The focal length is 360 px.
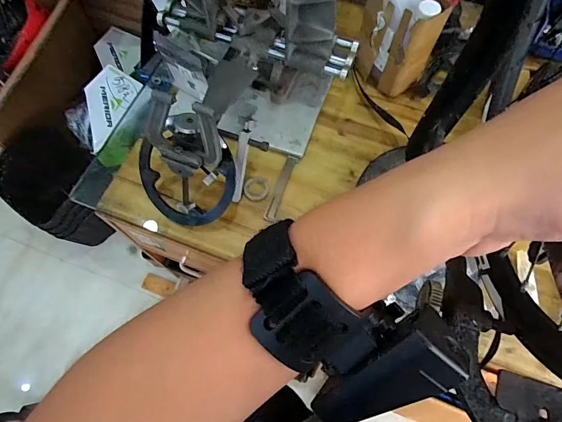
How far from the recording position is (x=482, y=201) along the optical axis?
0.388 feet

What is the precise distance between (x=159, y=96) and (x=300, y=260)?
0.435m

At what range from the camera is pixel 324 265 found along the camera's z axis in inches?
5.26

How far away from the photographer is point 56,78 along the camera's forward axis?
50.63 inches

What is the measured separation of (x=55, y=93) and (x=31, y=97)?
8.9 centimetres

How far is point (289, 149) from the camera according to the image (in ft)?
2.215

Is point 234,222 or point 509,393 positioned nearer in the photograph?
point 509,393

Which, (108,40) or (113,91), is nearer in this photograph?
(113,91)

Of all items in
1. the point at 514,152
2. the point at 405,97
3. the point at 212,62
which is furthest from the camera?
the point at 405,97

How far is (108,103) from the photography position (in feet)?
3.948

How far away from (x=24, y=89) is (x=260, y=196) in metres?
1.022

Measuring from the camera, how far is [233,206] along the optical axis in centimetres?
64.9

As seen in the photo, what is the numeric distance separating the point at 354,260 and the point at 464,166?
0.160ft

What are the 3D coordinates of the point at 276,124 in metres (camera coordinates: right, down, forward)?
(-0.008, -0.168, 0.703)

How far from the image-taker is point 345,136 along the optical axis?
27.85 inches

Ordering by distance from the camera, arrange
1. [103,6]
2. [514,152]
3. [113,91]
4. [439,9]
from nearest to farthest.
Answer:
[514,152], [439,9], [113,91], [103,6]

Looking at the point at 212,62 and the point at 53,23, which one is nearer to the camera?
the point at 212,62

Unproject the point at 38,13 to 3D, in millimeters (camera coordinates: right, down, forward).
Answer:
(-899, -734, 1336)

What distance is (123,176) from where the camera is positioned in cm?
67.6

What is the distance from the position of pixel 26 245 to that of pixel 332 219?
1.796m

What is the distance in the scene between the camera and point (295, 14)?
0.580 m

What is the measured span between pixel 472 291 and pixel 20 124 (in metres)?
1.419

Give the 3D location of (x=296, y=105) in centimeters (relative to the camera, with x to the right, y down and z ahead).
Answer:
(3.0, -21.2, 72.6)
